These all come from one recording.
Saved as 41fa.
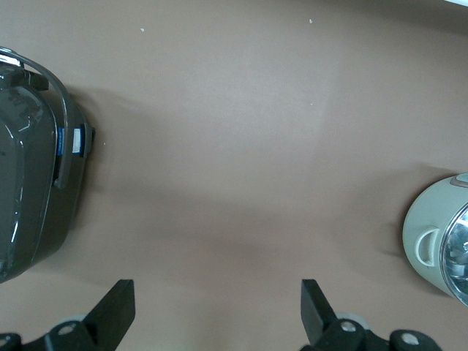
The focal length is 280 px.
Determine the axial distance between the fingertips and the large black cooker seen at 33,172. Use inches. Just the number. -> 11.0
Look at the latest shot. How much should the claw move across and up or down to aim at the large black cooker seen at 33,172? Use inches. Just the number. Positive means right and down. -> -12.1, -1.9
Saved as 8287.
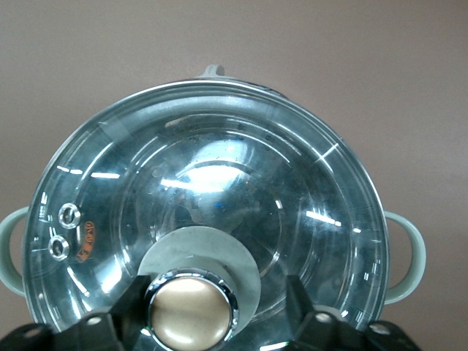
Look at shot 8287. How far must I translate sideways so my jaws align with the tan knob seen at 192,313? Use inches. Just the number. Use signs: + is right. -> -0.4
